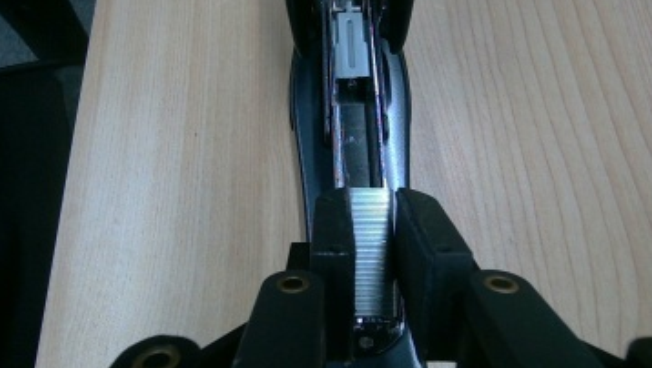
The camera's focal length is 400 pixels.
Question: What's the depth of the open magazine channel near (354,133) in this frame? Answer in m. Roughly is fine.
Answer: 0.14 m.

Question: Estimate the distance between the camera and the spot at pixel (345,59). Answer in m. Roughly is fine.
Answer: 0.15 m from the camera.

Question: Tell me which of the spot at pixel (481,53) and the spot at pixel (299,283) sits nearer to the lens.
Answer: It looks like the spot at pixel (299,283) is nearer.

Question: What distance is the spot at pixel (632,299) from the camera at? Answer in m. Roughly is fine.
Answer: It's about 0.15 m away.

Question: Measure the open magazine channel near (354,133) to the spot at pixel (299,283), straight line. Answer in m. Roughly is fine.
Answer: Around 0.08 m, point to point.

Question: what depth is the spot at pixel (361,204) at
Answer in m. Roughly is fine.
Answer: Close to 0.11 m.

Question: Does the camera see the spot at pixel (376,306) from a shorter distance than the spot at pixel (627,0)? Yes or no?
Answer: yes

